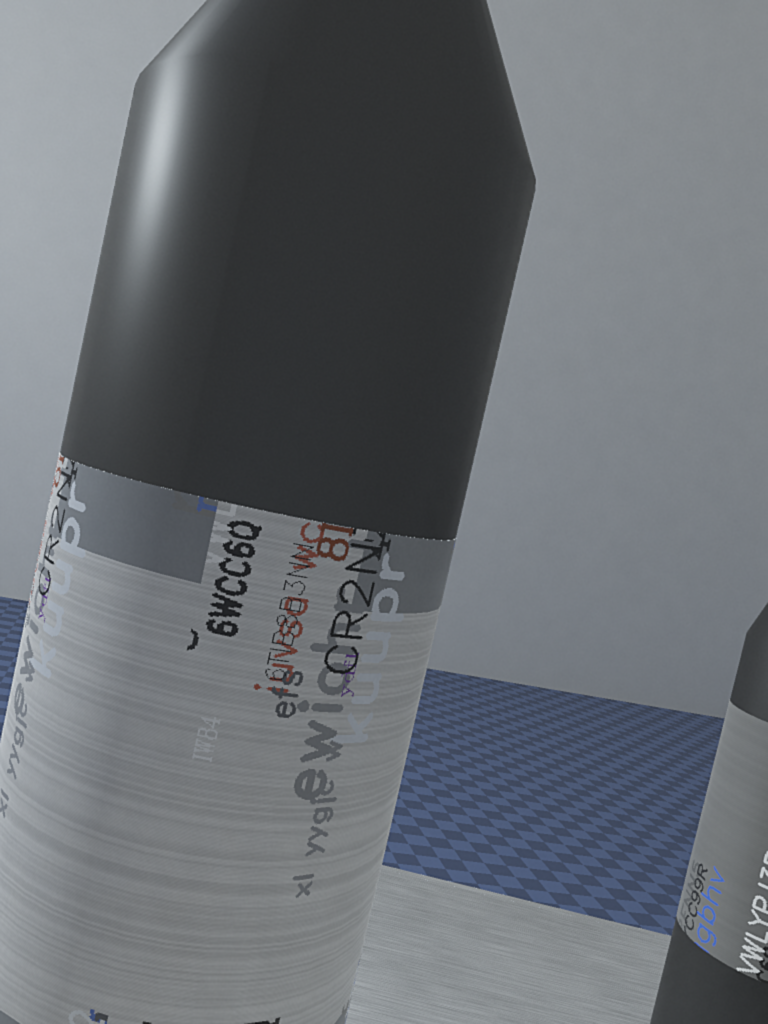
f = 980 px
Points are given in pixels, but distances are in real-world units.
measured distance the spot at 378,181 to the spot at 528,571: 2.73 metres
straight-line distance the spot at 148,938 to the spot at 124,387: 0.10 metres
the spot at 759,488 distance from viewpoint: 3.00 metres
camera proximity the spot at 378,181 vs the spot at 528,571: the spot at 378,181
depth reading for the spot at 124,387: 0.18 metres
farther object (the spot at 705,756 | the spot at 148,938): the spot at 705,756
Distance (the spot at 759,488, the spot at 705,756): 0.92 metres
